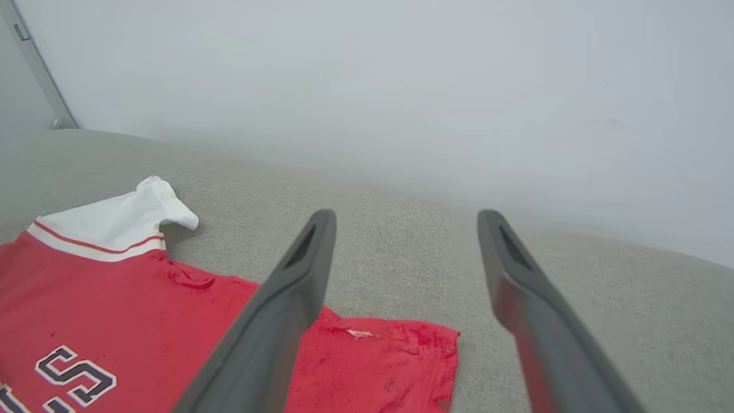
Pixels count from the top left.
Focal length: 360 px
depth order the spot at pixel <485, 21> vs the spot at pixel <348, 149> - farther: The spot at pixel <348, 149>
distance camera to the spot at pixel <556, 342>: 6.5 cm
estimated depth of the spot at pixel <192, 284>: 32.3 cm
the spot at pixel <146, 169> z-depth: 50.5 cm
